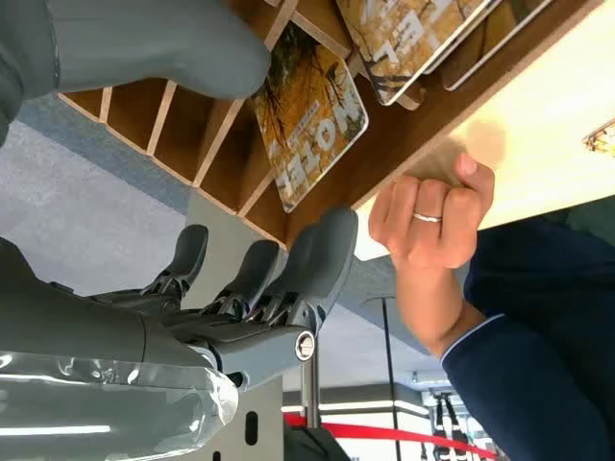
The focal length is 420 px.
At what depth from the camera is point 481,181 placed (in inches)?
13.21

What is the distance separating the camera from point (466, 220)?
1.090 ft

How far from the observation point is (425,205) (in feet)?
1.14

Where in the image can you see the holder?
(208, 143)

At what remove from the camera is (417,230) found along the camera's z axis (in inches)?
13.78

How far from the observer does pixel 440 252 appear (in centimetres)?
34.8

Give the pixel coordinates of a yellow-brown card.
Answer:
[312, 126]

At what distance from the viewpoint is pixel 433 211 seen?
1.129 feet
